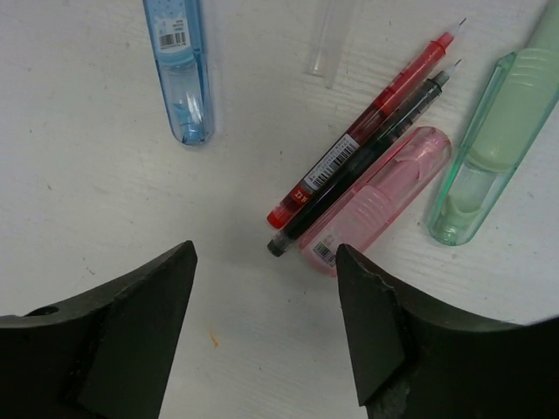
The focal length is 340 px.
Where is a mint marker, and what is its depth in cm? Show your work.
Position in the image: (519, 99)
Opposite edges: (476, 110), (535, 137)
Apparent span = √((535 − 476)² + (137 − 110)²) = 65 px
Actual span ≈ 2.5 cm
Depth = focal length × actual span ÷ apparent span = 340 × 2.5 ÷ 65 = 13.1 cm
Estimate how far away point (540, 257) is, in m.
0.159
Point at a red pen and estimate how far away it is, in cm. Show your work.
Position in the image: (412, 76)
Opposite edges: (271, 224), (464, 21)
Apparent span = √((464 − 271)² + (224 − 21)²) = 280 px
Actual span ≈ 12.5 cm
Depth = focal length × actual span ÷ apparent span = 340 × 12.5 ÷ 280 = 15.2 cm
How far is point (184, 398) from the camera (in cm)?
22.3
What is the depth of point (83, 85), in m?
0.188
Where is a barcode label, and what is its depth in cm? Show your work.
Position in the image: (346, 146)
Opposite edges: (308, 185), (353, 139)
Apparent span = √((353 − 308)² + (185 − 139)²) = 64 px
Actual span ≈ 3.0 cm
Depth = focal length × actual span ÷ apparent span = 340 × 3.0 ÷ 64 = 15.9 cm
